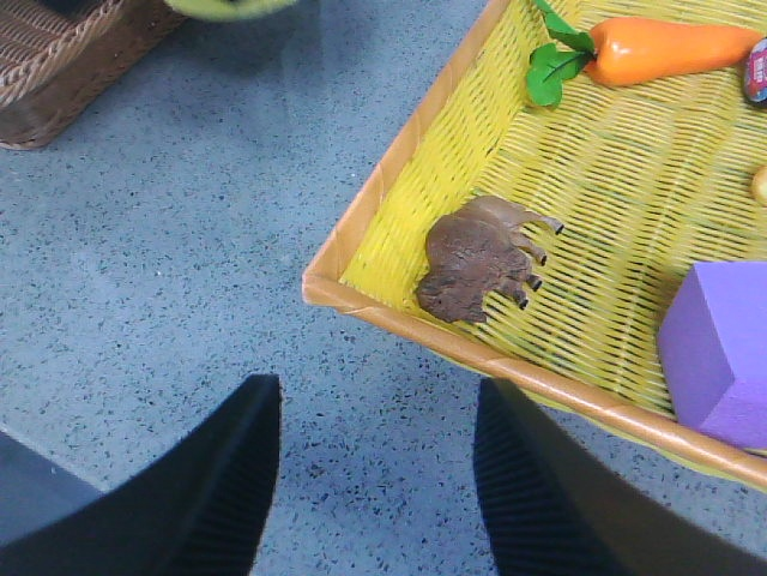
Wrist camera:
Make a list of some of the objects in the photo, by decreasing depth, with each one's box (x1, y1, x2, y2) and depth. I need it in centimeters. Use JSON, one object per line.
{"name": "small purple can", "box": [743, 38, 767, 107], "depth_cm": 39.2}
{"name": "orange toy carrot", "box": [527, 0, 765, 106], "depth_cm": 38.4}
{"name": "brown wicker basket", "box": [0, 0, 183, 149], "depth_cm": 37.0}
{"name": "yellow woven tray", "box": [303, 0, 767, 490], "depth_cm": 36.3}
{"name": "small beige round object", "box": [751, 166, 767, 206], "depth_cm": 35.1}
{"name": "brown toy animal", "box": [417, 196, 563, 323], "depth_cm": 29.0}
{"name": "purple box", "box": [658, 262, 767, 449], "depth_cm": 24.0}

